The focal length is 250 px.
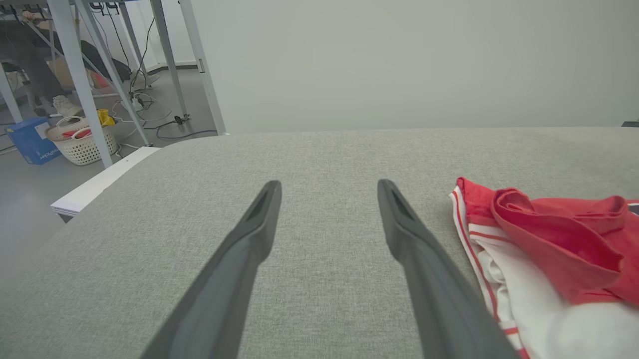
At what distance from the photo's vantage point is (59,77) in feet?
6.11

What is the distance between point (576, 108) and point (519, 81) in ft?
0.64

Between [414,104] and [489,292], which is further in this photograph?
[414,104]

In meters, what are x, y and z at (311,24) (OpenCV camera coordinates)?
(-0.016, -0.344, 0.561)

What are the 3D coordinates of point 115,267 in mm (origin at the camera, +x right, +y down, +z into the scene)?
(-200, 94, 231)

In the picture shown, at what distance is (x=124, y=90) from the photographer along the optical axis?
1141 millimetres

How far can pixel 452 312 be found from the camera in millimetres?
57

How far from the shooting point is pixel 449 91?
2.042 feet

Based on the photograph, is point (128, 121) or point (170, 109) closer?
point (128, 121)

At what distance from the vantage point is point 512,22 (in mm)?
520

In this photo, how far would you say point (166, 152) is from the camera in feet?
1.44

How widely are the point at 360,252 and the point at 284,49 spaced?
21.49 inches

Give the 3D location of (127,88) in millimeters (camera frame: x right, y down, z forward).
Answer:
(-1668, -732, 2061)

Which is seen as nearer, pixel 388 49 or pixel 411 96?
pixel 388 49

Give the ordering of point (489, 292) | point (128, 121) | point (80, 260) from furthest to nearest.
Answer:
1. point (128, 121)
2. point (80, 260)
3. point (489, 292)

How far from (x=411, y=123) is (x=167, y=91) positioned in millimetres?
2200

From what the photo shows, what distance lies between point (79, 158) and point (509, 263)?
65.60 inches

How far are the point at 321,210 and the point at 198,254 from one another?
0.435ft

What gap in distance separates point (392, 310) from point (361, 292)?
0.086 ft

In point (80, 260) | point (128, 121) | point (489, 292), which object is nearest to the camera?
point (489, 292)

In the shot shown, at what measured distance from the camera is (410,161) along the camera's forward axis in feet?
1.12

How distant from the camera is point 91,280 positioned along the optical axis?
21.9 cm

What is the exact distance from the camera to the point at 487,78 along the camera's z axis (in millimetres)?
594
